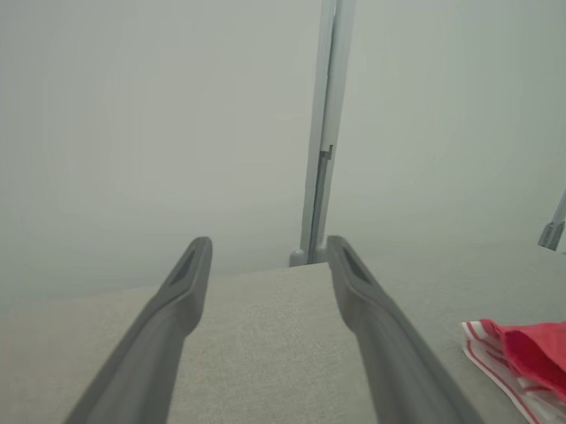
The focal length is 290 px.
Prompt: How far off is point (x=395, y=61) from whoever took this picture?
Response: About 661 mm from the camera.

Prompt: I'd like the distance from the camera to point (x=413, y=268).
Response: I'd estimate 442 mm.

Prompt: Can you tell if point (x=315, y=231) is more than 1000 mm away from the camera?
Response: No.

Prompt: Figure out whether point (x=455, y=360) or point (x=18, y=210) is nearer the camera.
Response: Point (x=455, y=360).

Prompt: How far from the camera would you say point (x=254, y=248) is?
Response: Roughly 706 mm from the viewpoint.

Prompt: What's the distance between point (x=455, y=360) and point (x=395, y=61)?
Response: They're about 624 mm apart.

